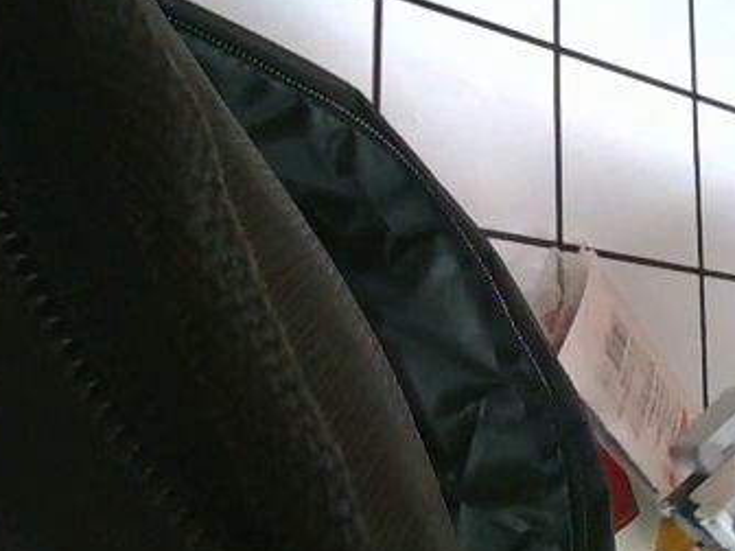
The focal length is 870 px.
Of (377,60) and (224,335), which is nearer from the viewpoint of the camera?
(224,335)

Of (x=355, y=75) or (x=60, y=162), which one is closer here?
(x=60, y=162)

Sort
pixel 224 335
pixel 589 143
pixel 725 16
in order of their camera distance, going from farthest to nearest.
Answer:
pixel 725 16 > pixel 589 143 > pixel 224 335

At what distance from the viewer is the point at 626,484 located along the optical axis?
1.281 feet

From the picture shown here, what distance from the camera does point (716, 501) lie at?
0.271 metres

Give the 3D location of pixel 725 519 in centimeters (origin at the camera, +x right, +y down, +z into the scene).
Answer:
(11.7, 8.0, 26.9)

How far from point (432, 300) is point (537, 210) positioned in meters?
0.109

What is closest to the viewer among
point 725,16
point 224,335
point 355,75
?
point 224,335

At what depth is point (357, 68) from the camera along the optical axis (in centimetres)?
37.2

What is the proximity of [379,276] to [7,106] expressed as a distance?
0.248 m

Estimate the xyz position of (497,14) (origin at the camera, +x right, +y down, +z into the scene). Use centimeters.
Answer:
(6.2, -12.3, 41.4)

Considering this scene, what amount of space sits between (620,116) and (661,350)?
122 mm

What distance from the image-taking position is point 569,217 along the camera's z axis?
414 millimetres

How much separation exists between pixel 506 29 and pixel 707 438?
225mm

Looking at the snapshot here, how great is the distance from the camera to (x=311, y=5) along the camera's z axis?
36.7 cm

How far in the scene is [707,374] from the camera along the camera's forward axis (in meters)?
0.443

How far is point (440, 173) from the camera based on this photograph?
38.3 cm

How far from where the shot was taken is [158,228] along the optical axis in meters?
0.071

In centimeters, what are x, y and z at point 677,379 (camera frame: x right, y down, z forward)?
(16.0, 5.3, 43.2)

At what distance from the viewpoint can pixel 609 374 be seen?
0.388m

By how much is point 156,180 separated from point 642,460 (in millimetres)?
352

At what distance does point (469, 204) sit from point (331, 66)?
0.083 meters
